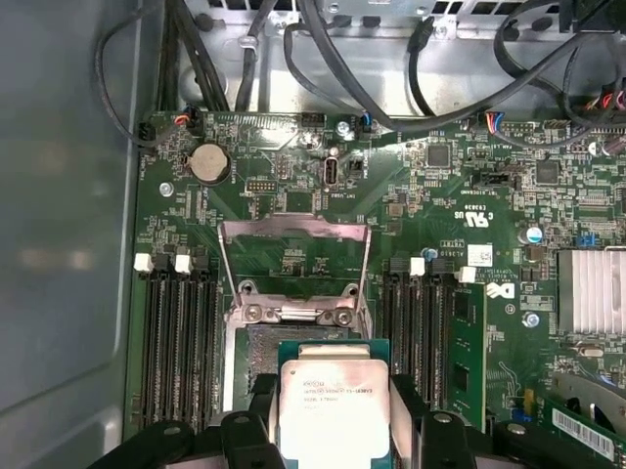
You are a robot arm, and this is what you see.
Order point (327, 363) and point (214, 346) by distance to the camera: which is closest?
point (327, 363)

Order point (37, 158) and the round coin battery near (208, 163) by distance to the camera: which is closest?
point (37, 158)

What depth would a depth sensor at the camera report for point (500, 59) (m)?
0.199 meters

